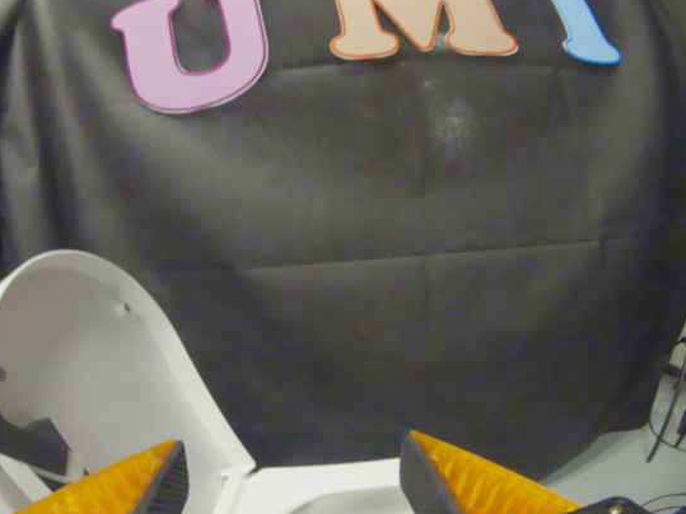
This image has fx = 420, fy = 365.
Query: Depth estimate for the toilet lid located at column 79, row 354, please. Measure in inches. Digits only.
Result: 14.7
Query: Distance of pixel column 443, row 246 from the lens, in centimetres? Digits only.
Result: 69.1
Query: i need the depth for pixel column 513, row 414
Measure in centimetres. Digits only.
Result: 74.2
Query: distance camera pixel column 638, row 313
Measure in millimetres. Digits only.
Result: 724
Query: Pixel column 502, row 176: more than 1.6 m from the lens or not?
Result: no
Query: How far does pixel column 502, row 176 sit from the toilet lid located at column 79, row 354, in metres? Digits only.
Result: 0.698
